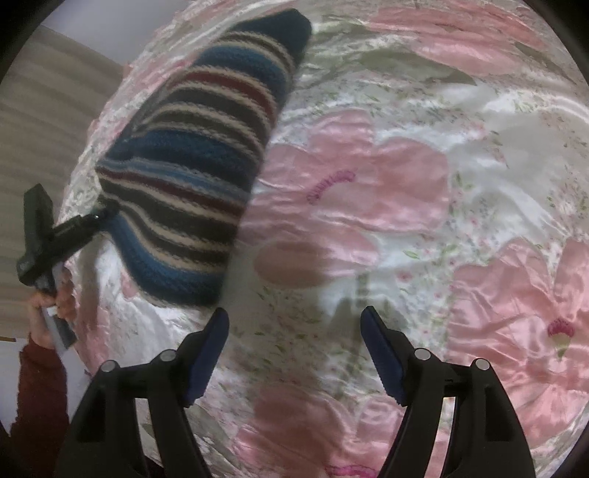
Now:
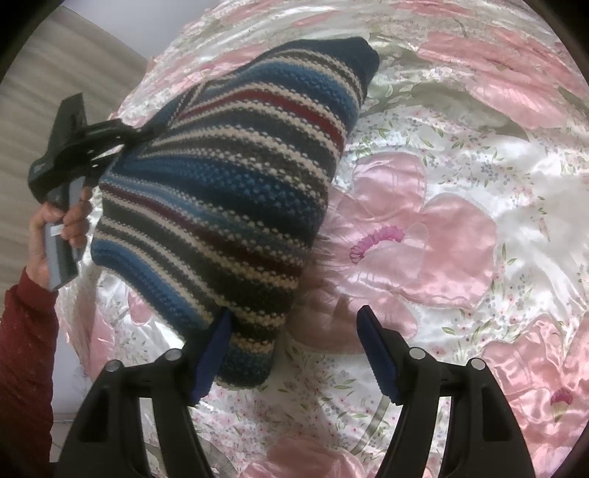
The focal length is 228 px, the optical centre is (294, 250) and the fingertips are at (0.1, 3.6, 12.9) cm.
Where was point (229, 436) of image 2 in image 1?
[215, 395]
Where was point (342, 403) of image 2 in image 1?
[316, 339]
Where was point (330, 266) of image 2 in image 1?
[290, 210]
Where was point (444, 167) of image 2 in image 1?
[389, 115]
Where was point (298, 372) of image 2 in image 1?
[271, 311]
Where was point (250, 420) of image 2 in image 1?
[233, 372]
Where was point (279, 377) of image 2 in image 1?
[254, 320]
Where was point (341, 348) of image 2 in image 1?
[309, 282]
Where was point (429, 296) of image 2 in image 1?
[386, 224]
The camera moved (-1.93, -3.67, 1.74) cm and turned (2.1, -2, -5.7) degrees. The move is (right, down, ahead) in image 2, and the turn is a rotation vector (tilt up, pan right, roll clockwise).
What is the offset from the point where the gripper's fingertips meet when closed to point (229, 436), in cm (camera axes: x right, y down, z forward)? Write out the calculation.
Same point in image 1: (215, 395)
Lens distortion: too large to triangulate
Depth by eye ≈ 14.4 cm
Right of the camera ≈ -5.8 cm
Down from the camera ≈ 16.5 cm
From the fingertips = (right, down, depth) − fingertips = (-5.8, 16.5, 14.4) − (0.1, 3.6, 12.9) = (-5.9, 12.9, 1.5) cm
Between the fingers? no
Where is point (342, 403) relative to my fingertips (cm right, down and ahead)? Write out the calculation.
Same point in image 1: (316, 339)
Lens distortion: too large to triangulate
Depth by eye ≈ 12.6 cm
Right of the camera ≈ 3.3 cm
Down from the camera ≈ 10.4 cm
From the fingertips = (right, down, depth) − fingertips = (3.3, 10.4, 12.6) − (0.1, 3.6, 12.9) = (3.2, 6.8, -0.3) cm
Between the fingers? no
